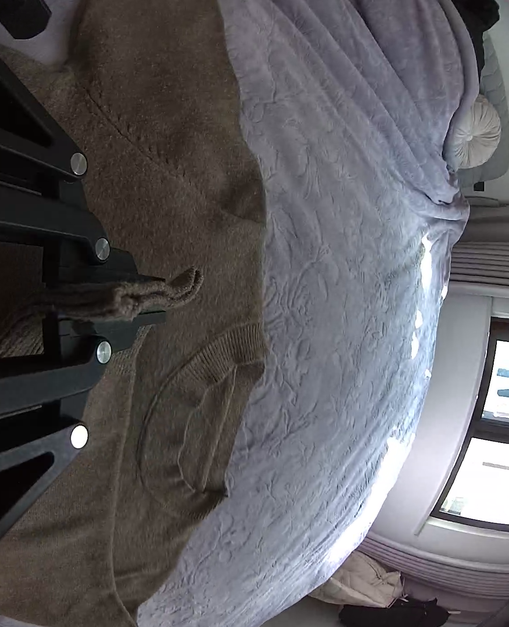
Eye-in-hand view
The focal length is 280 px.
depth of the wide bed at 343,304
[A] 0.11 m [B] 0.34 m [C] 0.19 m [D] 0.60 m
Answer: B
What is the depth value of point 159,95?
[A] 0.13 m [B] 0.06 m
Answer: A
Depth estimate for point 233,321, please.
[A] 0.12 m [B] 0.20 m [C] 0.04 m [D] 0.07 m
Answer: B
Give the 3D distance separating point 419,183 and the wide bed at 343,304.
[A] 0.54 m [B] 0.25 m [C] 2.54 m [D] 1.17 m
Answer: A
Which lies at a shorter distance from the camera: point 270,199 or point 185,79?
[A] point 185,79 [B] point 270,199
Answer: A
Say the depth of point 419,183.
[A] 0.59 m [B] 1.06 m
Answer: A
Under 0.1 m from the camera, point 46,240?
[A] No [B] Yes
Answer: B
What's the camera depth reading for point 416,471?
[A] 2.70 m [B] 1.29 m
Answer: B
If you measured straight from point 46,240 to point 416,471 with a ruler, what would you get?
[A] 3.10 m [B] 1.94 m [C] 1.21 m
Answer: B
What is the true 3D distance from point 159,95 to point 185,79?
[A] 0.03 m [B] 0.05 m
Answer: A
